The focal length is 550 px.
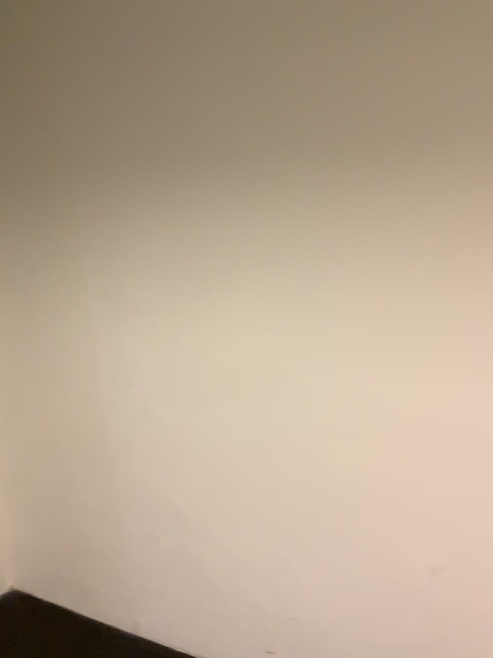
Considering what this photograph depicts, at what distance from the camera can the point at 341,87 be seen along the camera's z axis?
1083 millimetres

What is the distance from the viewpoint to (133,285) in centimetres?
145

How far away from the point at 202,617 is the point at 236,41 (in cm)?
158

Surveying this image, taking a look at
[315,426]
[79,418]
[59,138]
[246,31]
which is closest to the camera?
[246,31]

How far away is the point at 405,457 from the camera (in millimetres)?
1251

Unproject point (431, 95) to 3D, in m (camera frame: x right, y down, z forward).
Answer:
(0.35, -0.42, 1.02)

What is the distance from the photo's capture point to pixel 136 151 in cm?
132

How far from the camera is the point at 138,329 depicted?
1.48 meters

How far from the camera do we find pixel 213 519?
5.10ft

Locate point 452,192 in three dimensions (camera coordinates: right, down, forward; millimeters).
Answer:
(396, -247, 1053)

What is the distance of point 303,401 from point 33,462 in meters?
1.04

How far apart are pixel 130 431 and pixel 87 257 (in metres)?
0.52

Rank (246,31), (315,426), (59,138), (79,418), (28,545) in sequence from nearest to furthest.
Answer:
1. (246,31)
2. (315,426)
3. (59,138)
4. (79,418)
5. (28,545)

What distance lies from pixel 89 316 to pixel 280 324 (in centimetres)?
58

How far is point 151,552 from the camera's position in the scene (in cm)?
170

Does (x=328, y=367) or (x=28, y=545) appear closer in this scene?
(x=328, y=367)

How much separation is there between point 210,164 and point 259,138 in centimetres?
13

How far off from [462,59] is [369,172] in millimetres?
250

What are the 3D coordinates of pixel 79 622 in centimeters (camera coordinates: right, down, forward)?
(-58, 105, 192)

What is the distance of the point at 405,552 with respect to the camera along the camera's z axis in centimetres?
132

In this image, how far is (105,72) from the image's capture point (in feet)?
4.27

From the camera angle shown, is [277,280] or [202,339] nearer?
[277,280]

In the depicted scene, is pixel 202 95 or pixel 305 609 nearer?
pixel 202 95
